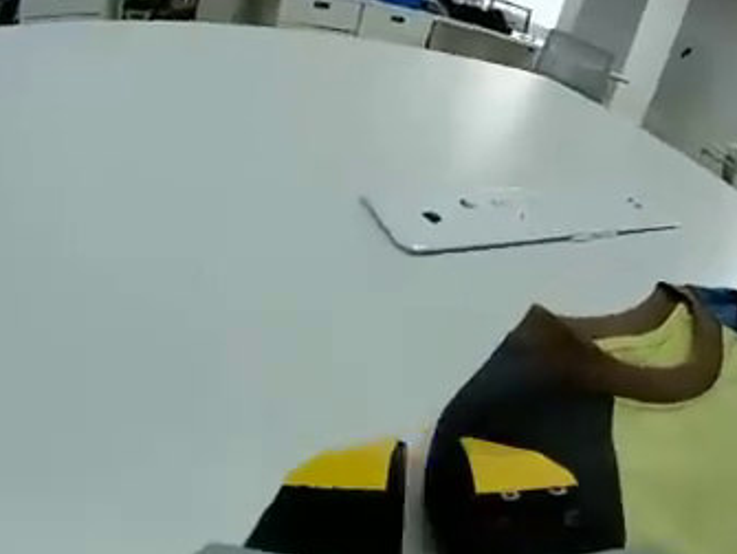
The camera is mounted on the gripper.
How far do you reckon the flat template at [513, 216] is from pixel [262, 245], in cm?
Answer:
15.3 cm.
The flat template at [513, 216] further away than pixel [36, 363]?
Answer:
Yes.
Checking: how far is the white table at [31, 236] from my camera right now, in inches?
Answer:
6.3 in.
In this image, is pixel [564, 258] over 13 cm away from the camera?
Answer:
Yes.
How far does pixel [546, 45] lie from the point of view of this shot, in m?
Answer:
2.434 m.
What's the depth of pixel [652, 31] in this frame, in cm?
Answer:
316.3 cm.
